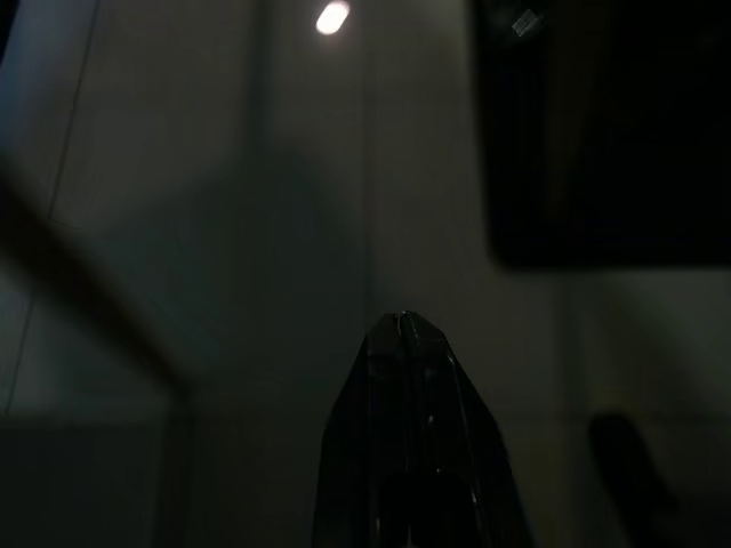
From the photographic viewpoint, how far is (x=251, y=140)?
804mm

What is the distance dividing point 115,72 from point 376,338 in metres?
0.975

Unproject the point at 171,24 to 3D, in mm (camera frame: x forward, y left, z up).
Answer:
(869, 377, 487)

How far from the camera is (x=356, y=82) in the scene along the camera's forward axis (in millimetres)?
822

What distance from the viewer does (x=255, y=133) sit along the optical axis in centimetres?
80.7

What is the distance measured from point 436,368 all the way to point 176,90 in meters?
0.908

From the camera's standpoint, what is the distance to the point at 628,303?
2.438ft

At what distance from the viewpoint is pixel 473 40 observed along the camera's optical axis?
32.88 inches

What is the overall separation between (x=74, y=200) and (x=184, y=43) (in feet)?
1.165

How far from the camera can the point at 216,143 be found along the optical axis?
80.6 centimetres

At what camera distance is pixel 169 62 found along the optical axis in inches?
33.38

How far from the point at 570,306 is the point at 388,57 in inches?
21.28

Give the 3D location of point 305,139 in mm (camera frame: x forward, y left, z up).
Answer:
(800, 109, 240)

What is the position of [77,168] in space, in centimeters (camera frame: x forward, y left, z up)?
(80.1, 51.5, 19.3)

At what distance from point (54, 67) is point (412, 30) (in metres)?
0.681

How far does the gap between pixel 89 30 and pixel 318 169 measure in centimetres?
54.8

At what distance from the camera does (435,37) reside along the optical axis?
2.758ft

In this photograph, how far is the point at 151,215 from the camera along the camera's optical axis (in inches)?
30.74
